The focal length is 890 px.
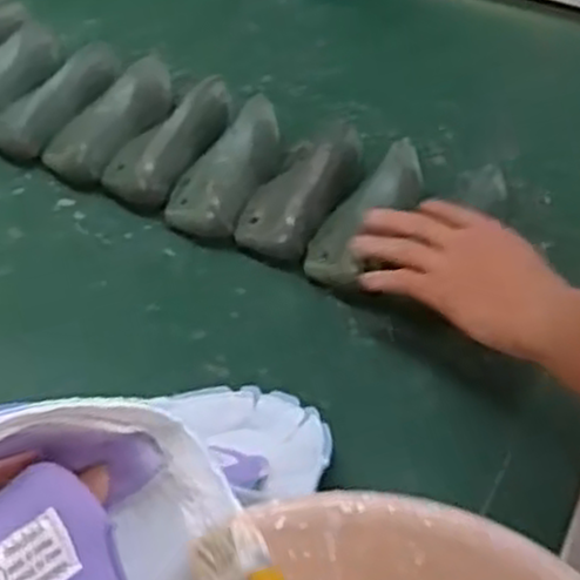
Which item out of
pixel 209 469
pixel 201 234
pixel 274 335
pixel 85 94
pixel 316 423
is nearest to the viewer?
pixel 209 469

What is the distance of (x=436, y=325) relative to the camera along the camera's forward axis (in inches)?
29.26

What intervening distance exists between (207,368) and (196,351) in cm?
2.1

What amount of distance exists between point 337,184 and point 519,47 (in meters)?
0.36

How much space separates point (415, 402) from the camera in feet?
2.21

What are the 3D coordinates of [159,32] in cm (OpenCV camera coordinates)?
(-15.3, -30.2, 103.0)

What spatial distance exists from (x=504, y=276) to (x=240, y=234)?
25.6 centimetres

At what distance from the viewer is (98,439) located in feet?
1.07

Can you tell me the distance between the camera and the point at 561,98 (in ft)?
3.04

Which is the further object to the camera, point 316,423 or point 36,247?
point 36,247

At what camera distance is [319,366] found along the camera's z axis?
2.272ft

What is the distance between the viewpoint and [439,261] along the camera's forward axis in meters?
0.66

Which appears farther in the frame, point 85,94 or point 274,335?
point 85,94

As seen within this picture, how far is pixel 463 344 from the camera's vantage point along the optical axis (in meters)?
0.71

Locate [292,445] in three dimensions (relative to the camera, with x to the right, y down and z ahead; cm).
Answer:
(0.2, 10.9, 63.3)

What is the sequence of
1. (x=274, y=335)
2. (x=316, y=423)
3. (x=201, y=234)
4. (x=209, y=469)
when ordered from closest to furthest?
(x=209, y=469)
(x=316, y=423)
(x=274, y=335)
(x=201, y=234)

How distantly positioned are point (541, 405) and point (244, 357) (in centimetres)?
22.8

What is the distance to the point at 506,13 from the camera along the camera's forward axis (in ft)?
3.48

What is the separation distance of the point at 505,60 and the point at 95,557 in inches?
31.99

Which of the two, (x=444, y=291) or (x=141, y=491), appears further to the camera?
(x=444, y=291)

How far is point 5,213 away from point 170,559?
0.57 meters

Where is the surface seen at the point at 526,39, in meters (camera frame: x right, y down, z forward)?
(0.276, -0.292, 1.014)

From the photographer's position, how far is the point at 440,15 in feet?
3.44
